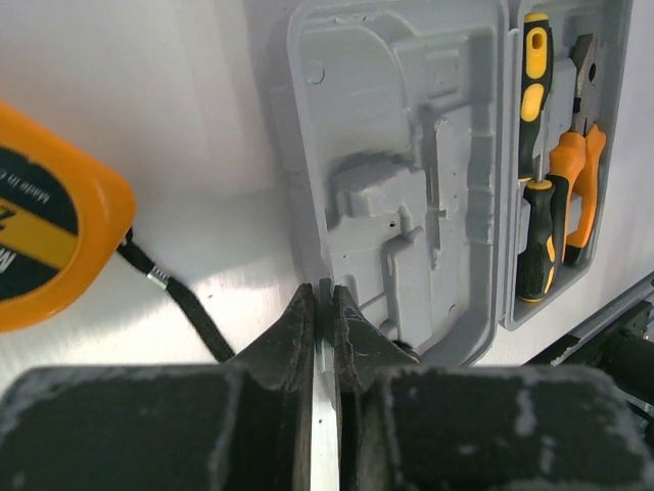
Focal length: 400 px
[request] How much approach distance remains between the fingertips and the screwdriver at pixel column 536, row 263? Round it.
[reply] 7 cm
[request] is the tool case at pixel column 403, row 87 more right than the gripper fingers
Reply YES or NO.
[reply] YES
[request] Please say if the screwdriver at pixel column 536, row 263 is on the left or right of the tool.
[reply] Right
[request] How far in the gripper's pointing direction does the tool case lie beyond the fingertips? Round it.
[reply] 9 cm
[request] How far should you strafe to line up with the tape measure at pixel column 66, row 207? Round it.
[reply] Left 7 cm
